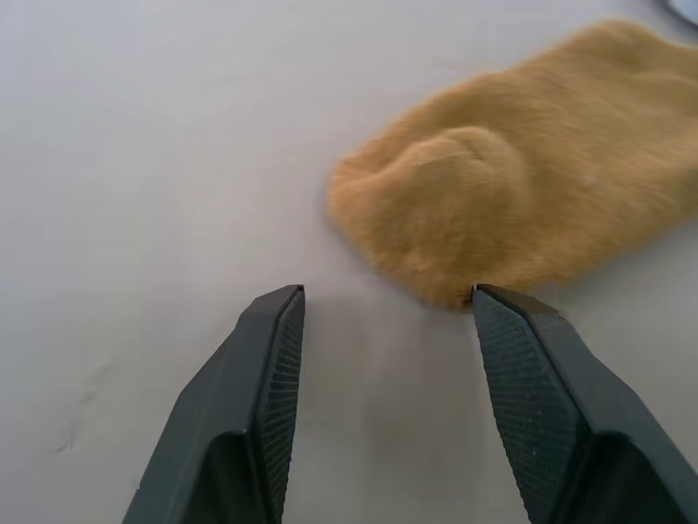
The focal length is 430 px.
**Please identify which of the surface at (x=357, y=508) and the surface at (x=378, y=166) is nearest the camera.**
surface at (x=357, y=508)

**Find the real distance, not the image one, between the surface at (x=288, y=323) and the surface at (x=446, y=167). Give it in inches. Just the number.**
2.1

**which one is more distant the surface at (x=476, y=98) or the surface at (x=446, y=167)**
surface at (x=476, y=98)

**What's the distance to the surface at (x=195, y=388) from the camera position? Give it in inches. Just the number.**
2.6

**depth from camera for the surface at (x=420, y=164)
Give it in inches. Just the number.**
4.2

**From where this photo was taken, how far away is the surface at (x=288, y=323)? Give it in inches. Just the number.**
3.5

